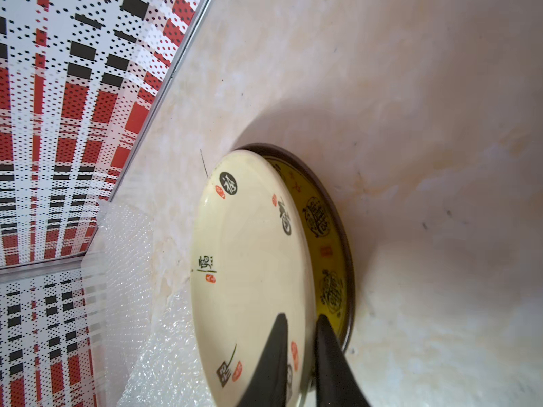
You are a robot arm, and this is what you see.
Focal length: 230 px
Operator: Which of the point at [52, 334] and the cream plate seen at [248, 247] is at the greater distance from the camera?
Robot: The point at [52, 334].
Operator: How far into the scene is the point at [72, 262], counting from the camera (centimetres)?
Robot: Approximately 80.0 centimetres.
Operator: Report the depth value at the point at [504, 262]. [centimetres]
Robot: Approximately 7.9 centimetres.
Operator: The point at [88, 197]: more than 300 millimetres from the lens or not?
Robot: Yes.
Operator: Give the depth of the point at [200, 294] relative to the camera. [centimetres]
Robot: Approximately 19.7 centimetres.
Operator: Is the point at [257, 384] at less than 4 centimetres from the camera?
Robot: No.
